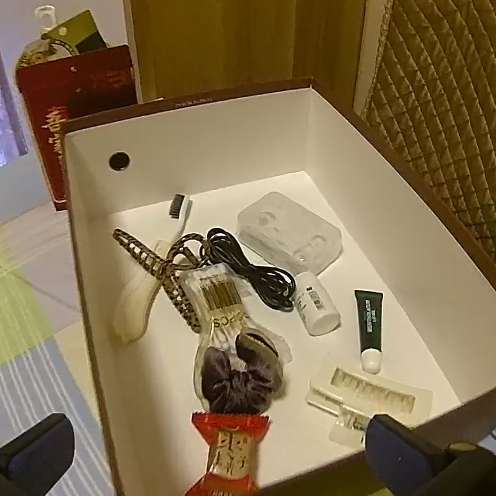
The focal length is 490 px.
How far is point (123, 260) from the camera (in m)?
0.436
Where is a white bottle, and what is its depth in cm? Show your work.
Position in the image: (321, 318)
Opposite edges: (298, 273), (328, 332)
Size in pixels = sqrt((328 - 298)**2 + (332 - 273)**2) = 66 px
True size ~ 5.2 cm
Distance = focal length * true size / size in pixels = 490 * 5.2 / 66 = 38.6 cm
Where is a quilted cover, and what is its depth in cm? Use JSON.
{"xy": [490, 89], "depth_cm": 61.7}
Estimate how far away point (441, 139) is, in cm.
73.5
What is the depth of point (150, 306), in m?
0.399
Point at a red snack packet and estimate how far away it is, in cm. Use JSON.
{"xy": [234, 435], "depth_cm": 30.3}
